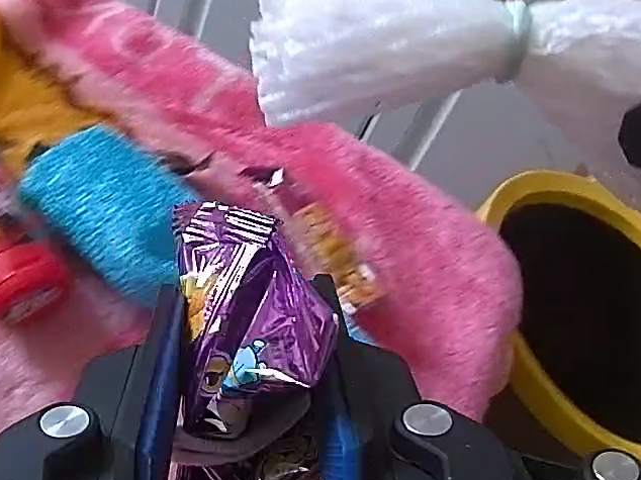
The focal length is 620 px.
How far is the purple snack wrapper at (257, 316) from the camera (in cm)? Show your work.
Real size ≈ 2.4 cm
Edge pixels: (189, 320), (334, 313)
Size in pixels = √((334 - 189)² + (320 - 313)²) = 145 px
Depth = focal length × real size / size in pixels = 620 × 2.4 / 145 = 10.3 cm
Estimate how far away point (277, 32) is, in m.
0.16
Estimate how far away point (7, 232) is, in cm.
21.5
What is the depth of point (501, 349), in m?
0.28
